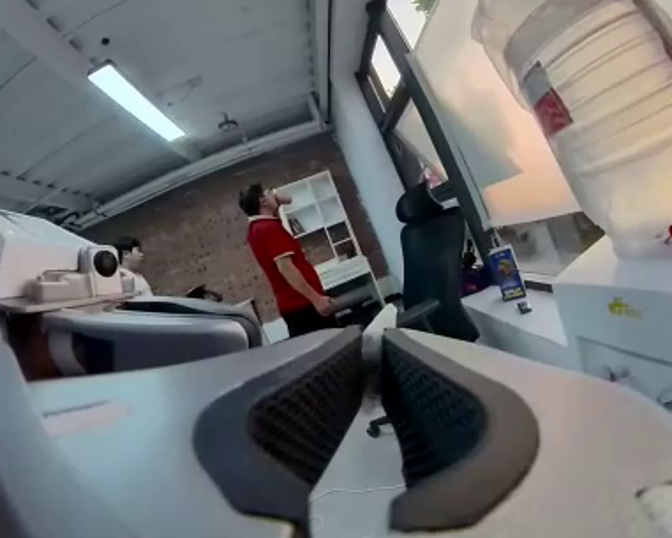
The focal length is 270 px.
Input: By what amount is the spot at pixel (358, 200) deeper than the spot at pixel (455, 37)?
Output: 7.7 ft
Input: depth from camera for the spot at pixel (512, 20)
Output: 0.7 ft
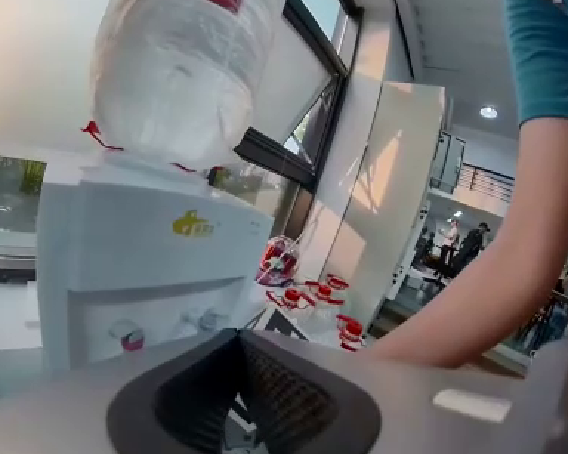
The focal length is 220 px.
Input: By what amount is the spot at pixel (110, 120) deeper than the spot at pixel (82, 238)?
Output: 0.2 ft
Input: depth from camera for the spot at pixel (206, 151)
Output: 0.8 ft
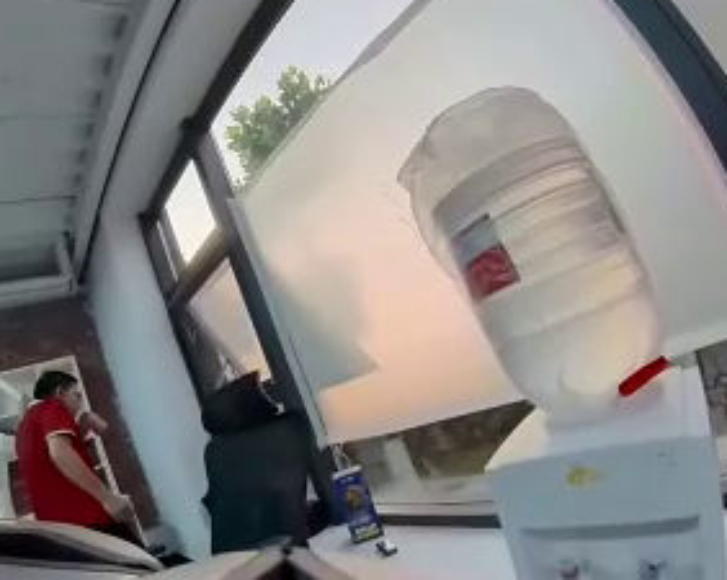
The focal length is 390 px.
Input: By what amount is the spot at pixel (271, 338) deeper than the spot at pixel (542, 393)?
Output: 3.8 ft
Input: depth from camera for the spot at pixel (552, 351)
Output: 1.6 ft
